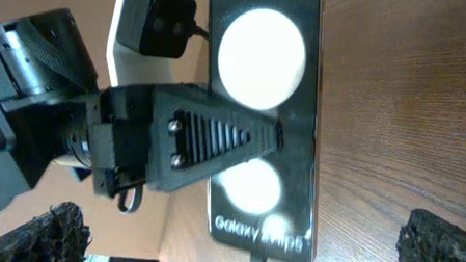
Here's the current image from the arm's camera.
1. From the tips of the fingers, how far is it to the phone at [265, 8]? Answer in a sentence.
Measured from the fingertips, the phone at [265, 8] is 5.0 inches away.
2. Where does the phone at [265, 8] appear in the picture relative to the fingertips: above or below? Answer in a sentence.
In the picture, the phone at [265, 8] is above the fingertips.
